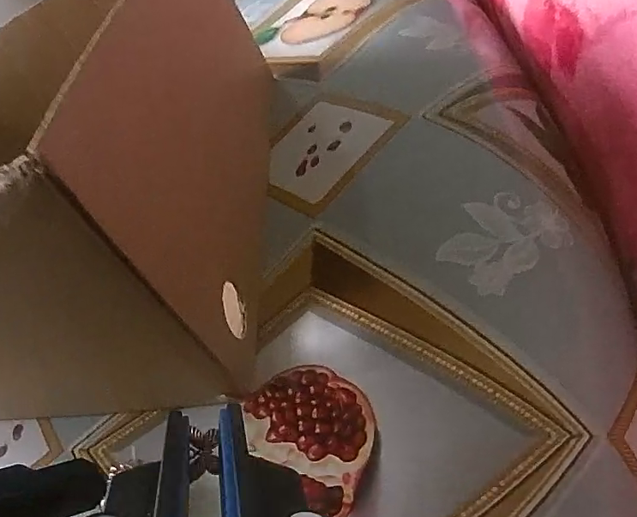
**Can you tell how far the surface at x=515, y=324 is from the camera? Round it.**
16 centimeters

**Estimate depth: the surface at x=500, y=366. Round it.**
15 centimeters

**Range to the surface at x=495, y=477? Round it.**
13 centimeters

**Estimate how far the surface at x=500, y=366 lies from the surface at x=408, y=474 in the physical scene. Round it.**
4 centimeters

